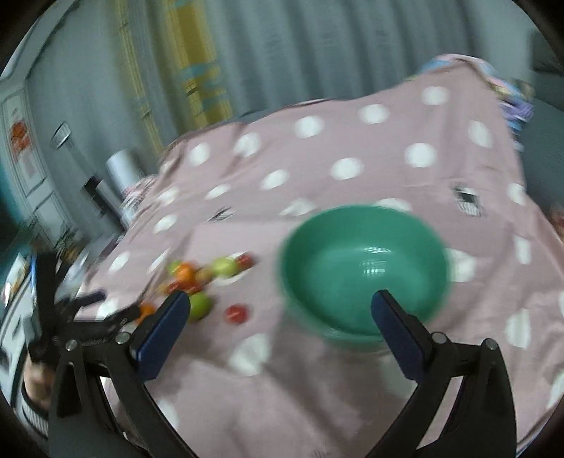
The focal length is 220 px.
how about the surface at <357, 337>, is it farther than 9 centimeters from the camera Yes
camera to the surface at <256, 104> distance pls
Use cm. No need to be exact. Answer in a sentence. In this image, the depth of the surface at <256, 104> is roughly 93 centimeters.
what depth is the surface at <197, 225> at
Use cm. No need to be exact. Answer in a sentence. The surface at <197, 225> is at a depth of 47 centimeters.
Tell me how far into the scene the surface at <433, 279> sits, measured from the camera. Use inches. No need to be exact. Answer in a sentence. The surface at <433, 279> lies at roughly 9 inches from the camera.
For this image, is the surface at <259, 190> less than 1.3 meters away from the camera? Yes
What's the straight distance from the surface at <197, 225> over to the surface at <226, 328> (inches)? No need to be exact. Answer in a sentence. The Euclidean distance from the surface at <197, 225> to the surface at <226, 328> measures 11 inches.
